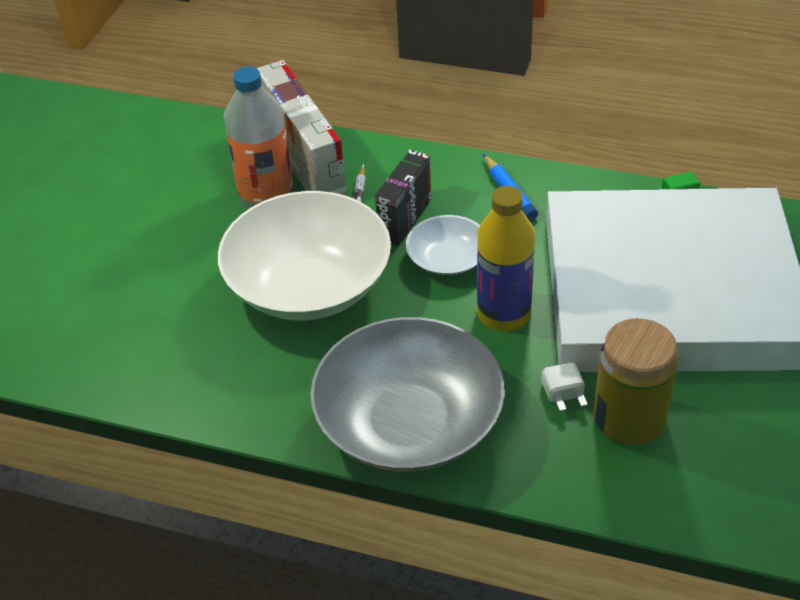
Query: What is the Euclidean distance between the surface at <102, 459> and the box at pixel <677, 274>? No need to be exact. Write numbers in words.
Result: one hundred eighteen centimetres
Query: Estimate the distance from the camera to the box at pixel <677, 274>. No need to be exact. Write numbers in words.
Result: one hundred twenty-six centimetres
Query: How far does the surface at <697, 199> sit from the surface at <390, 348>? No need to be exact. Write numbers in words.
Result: thirty-nine centimetres
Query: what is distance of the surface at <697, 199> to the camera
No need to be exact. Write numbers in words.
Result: one hundred thirty-four centimetres
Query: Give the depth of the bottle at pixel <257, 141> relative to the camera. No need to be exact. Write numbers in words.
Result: one hundred thirty-five centimetres
